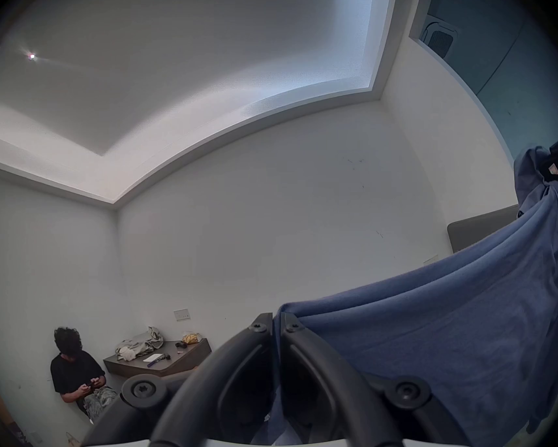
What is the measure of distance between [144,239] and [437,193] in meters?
2.83

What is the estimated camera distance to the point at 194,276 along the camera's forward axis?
1.44 metres

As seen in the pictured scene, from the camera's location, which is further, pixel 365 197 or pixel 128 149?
pixel 128 149

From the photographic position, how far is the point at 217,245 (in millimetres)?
1454

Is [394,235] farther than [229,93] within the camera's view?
No

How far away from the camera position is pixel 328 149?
1.45 m

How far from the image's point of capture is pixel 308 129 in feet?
4.94

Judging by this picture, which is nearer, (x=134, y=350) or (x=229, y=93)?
(x=134, y=350)

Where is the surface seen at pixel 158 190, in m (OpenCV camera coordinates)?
(-1.253, -0.366, 1.665)

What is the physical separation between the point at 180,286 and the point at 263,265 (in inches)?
31.89

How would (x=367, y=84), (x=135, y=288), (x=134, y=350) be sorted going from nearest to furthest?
1. (x=134, y=350)
2. (x=367, y=84)
3. (x=135, y=288)

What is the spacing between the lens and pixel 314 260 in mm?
1320

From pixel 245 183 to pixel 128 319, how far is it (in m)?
1.91

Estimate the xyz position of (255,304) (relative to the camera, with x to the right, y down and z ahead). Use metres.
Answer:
(-0.178, 0.621, 1.328)

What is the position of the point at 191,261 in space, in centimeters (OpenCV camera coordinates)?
(-75.9, 32.1, 146.9)

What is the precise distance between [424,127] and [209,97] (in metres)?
1.91

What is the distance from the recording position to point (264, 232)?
1.41 m

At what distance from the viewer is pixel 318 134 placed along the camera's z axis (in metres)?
1.48

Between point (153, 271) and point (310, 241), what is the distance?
5.009 ft

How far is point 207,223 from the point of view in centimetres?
149.9

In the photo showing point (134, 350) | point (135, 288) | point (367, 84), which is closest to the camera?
point (134, 350)

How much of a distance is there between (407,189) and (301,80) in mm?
1421

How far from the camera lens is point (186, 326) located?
138.1 cm
